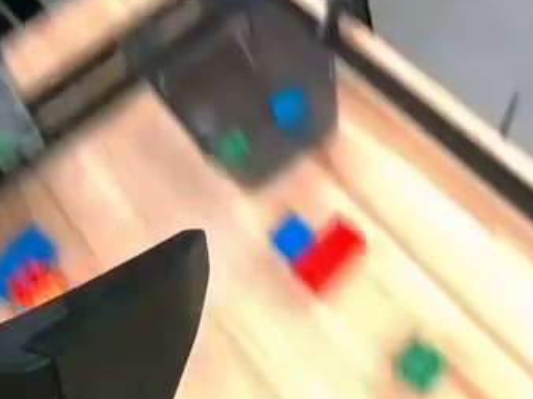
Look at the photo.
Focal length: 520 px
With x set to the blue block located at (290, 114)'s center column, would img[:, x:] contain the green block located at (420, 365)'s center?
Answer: yes
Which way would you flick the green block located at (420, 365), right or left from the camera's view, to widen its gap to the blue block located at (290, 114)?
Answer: right
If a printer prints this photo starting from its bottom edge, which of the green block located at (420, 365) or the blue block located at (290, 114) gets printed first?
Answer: the green block
